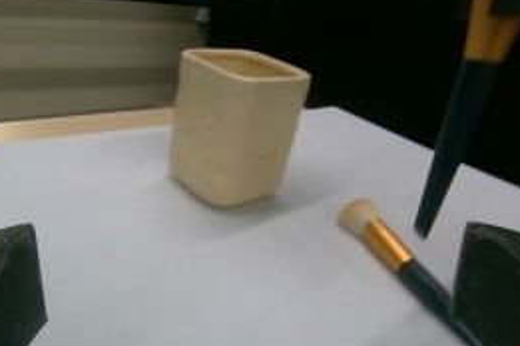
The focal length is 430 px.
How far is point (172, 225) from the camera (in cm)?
32.2
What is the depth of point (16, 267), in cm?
8.1
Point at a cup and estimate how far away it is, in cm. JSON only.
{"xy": [236, 124], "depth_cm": 30.7}
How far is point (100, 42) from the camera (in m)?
1.553
